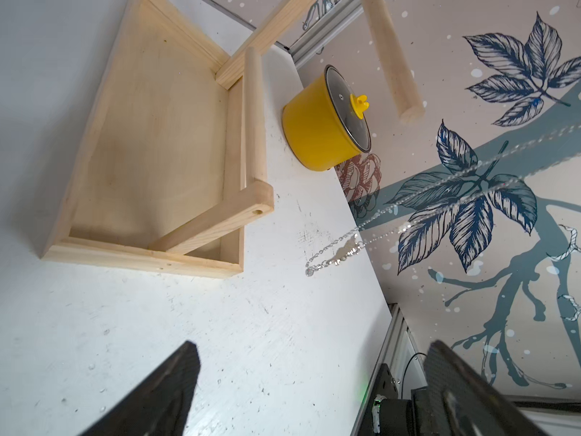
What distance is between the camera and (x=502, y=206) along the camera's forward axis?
483 mm

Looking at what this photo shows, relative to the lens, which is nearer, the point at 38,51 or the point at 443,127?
the point at 38,51

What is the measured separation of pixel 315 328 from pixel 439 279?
404 mm

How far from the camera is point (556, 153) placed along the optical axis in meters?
0.415

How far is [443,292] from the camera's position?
0.602 metres

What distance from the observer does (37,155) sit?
207 millimetres

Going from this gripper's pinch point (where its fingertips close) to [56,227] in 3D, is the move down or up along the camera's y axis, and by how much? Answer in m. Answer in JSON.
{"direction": "up", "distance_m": 0.043}

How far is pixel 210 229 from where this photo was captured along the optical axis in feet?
0.602

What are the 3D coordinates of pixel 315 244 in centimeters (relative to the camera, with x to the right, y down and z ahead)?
(5.0, 4.6, 46.3)

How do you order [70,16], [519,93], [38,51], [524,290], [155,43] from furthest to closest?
[524,290]
[519,93]
[155,43]
[70,16]
[38,51]

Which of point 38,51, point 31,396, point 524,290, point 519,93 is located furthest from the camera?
point 524,290

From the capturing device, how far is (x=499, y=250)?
0.506 metres

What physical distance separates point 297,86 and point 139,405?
0.657 m

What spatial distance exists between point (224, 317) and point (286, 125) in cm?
35.0

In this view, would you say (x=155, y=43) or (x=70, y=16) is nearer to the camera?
(x=70, y=16)

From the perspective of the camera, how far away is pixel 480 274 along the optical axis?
54.0cm

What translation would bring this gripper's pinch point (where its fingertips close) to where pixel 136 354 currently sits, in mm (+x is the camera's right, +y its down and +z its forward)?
(-134, 56, 119)

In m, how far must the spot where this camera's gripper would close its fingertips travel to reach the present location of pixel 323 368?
0.327

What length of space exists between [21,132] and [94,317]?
0.472 feet

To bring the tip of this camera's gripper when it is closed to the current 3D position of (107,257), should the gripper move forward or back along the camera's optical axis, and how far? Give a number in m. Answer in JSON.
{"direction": "forward", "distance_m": 0.101}

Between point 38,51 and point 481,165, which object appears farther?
point 481,165

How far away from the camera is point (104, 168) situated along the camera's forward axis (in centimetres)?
23.7

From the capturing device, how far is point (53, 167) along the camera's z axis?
21.2 cm

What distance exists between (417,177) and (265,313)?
18.63 inches

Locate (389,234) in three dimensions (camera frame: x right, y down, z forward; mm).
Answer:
(275, 42, 652)

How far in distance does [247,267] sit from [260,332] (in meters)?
0.076

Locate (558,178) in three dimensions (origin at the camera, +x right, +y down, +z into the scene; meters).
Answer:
(0.512, -0.070, 0.421)
